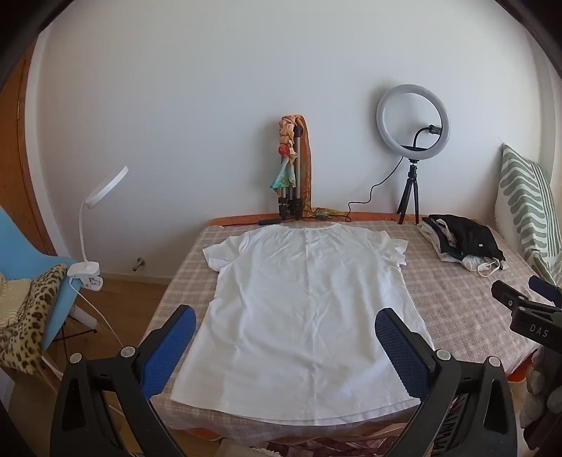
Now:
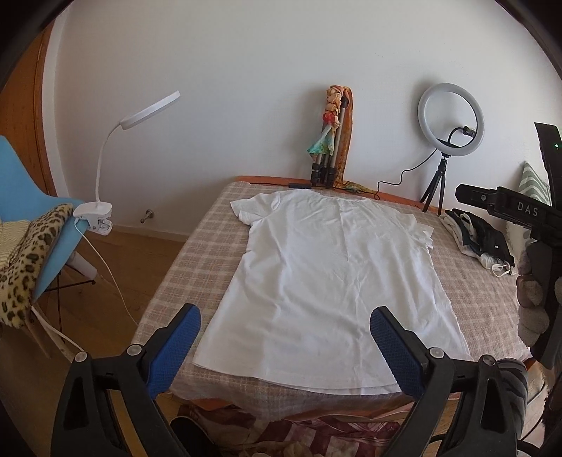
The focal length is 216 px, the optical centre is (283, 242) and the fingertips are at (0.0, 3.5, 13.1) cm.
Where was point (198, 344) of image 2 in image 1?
[173, 383]
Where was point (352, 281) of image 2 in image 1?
[311, 317]
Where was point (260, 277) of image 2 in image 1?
[223, 322]
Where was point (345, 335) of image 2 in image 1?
[300, 370]
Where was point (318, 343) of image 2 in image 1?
[273, 380]
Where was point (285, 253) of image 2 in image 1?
[247, 297]
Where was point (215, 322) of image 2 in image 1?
[186, 364]
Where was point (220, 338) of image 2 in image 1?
[191, 378]
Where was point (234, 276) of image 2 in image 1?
[202, 323]
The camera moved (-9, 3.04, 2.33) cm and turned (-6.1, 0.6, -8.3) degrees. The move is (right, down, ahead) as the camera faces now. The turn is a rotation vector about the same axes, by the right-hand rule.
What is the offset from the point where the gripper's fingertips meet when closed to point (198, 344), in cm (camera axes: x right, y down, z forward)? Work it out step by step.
Same point in image 1: (173, 383)
Lens distortion: too large to triangulate
Depth ≈ 25.7 cm
Right of the camera ≈ -11.6 cm
Down from the camera ≈ 14.0 cm
Offset = (right, down, depth) − fingertips = (-11.6, 14.0, 25.7) − (0.0, 3.5, 13.1) = (-11.6, 10.5, 12.6) cm
Would the fingertips close on that exact spot? no
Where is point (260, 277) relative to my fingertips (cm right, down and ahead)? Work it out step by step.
Same point in image 1: (223, 322)
Lens distortion: too large to triangulate
Depth ≈ 34.8 cm
Right of the camera = (x − centre x) × depth ÷ focal length = (260 − 283) × 34.8 ÷ 216 = -3.7 cm
Down from the camera = (y − centre y) × depth ÷ focal length = (277 − 242) × 34.8 ÷ 216 = 5.6 cm
Offset = (right, down, depth) − fingertips = (-3.7, 5.6, 34.8) − (0.0, 3.5, 13.1) = (-3.7, 2.1, 21.7) cm
Would the fingertips close on that exact spot? no
